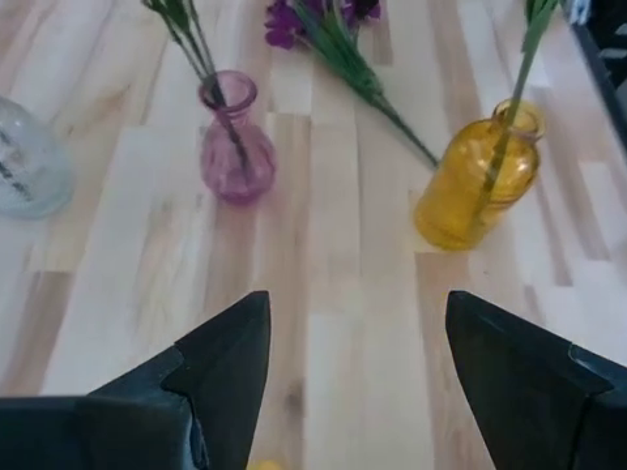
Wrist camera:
Right now, the small purple vase is 23 cm from the gripper tips.
